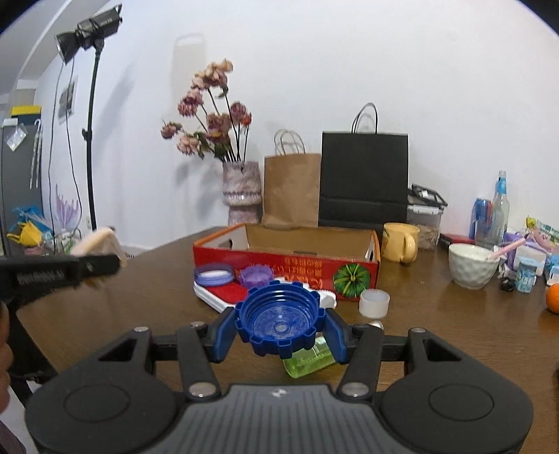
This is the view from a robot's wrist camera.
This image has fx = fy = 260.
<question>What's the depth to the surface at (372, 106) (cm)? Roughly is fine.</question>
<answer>The depth is 71 centimeters.</answer>
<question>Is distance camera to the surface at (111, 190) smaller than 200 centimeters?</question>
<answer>Yes.</answer>
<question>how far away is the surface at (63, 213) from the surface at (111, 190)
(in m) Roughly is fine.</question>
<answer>approx 0.94 meters</answer>
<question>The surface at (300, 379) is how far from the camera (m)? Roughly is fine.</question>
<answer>Estimated at 0.24 meters.</answer>
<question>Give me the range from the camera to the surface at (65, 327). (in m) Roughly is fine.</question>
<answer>The depth is 0.29 meters.</answer>
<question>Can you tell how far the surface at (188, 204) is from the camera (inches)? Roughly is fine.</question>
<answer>Estimated at 43 inches.</answer>
